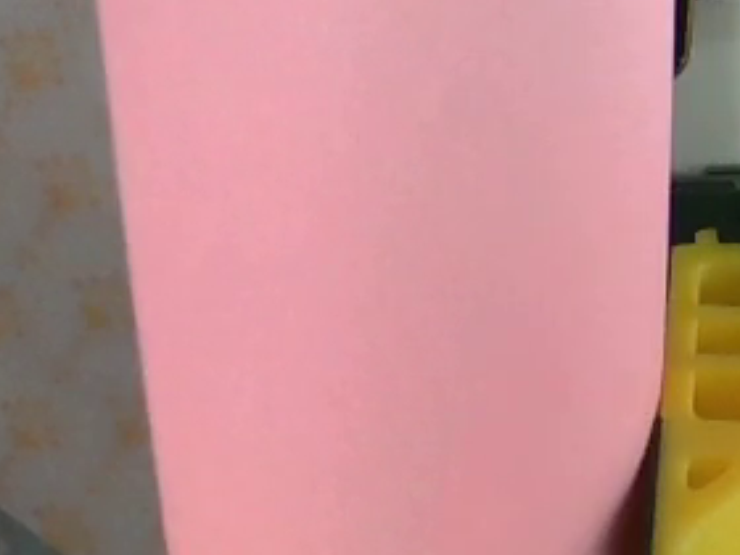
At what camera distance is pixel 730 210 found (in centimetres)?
18.2

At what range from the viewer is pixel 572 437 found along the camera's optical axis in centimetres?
12.5

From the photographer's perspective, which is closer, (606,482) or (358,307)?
(358,307)

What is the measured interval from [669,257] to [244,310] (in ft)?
0.394

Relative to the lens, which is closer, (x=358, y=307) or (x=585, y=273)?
(x=358, y=307)

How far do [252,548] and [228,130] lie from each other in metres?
0.029

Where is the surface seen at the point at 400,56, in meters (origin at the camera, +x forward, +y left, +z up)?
(0.086, -0.002, 0.018)

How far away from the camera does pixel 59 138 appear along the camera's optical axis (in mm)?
770

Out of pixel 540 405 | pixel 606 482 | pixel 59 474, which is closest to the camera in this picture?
pixel 540 405

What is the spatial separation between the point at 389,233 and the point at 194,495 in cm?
3.1

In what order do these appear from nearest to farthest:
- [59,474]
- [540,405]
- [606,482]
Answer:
[540,405] < [606,482] < [59,474]

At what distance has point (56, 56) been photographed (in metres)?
0.760

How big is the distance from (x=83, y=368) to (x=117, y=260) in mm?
92

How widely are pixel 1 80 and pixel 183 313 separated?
768 millimetres

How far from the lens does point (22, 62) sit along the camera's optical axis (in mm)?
765

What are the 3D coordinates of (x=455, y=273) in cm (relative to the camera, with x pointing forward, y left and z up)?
(9.8, -0.8, 0.0)

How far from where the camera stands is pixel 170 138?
0.061 m

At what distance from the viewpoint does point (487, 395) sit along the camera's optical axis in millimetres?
105

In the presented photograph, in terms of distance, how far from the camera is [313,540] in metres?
0.081

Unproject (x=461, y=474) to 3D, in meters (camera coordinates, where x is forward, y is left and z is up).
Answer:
(0.103, -0.009, -0.020)

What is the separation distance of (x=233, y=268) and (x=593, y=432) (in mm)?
74

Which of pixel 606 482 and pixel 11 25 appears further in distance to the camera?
pixel 11 25

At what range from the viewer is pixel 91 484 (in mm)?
813
